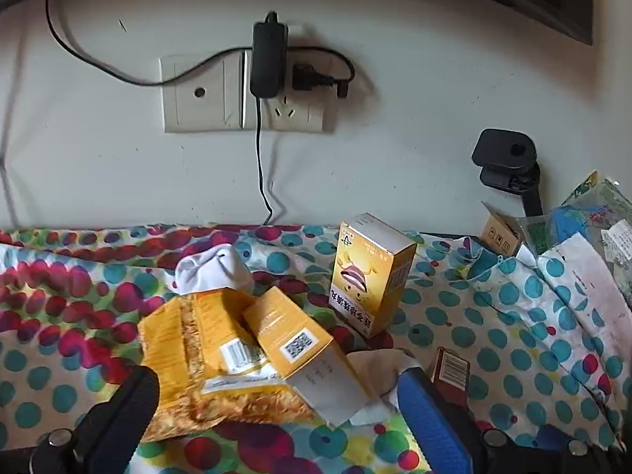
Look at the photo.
Q1. Is the upright yellow box's width under 11 centimetres? (yes/no)
A1. yes

Q2. the crumpled yellow packet or the white sock nearer to camera
A2. The closer one is the crumpled yellow packet.

Q3. Compute the depth of the upright yellow box in camera coordinates. In cm, please.
A3. The upright yellow box sits about 22.6 centimetres away.

